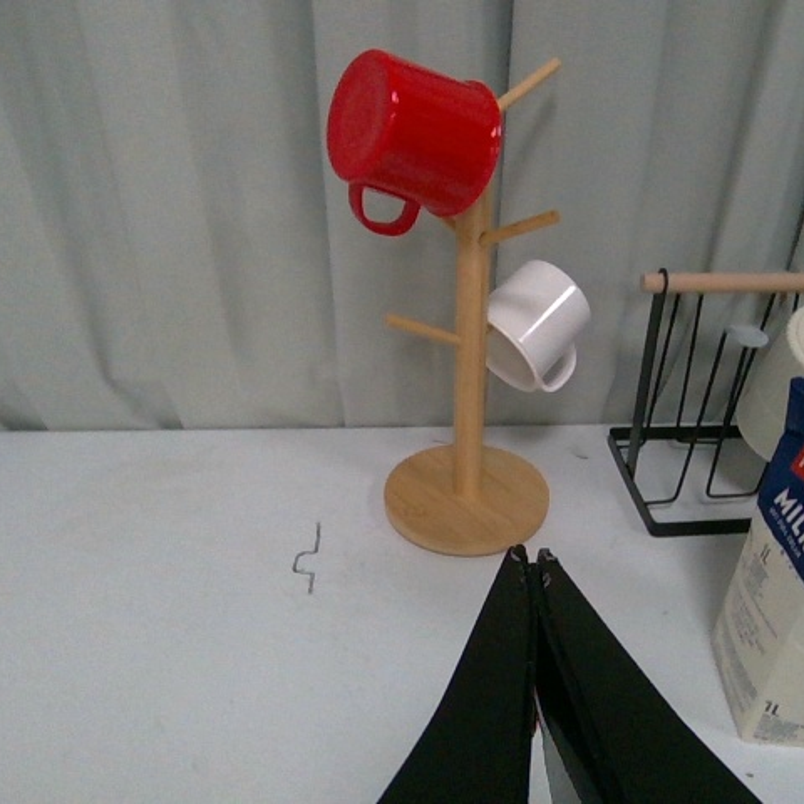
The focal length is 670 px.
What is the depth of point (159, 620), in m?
0.41
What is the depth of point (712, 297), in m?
0.52
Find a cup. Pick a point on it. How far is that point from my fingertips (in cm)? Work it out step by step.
Where the fingertips would meet: pixel (513, 552), depth ≈ 10.2 cm
Cup: pixel (412, 133), depth ≈ 32.3 cm
Ahead = object depth - fingertip depth = 32.3 - 10.2 = 22.1 cm
Right of the fingertips ≈ -2.9 cm
Down from the fingertips ≈ -15.6 cm
Straight-line distance = √(ahead² + right² + down²) = √(22.1² + (-2.9)² + (-15.6)²) = 27.2 cm
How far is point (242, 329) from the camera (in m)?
0.52
